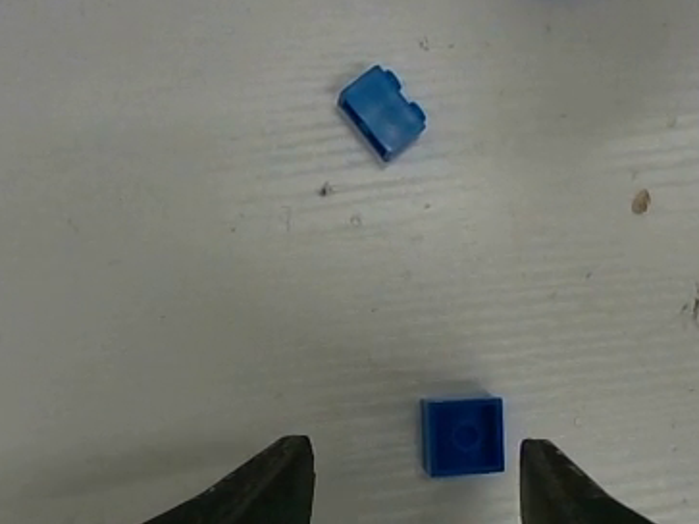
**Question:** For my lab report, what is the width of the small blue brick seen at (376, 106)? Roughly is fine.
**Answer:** Approx. 1 centimeter.

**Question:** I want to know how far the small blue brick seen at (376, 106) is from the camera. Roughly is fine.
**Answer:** Approx. 15 centimeters.

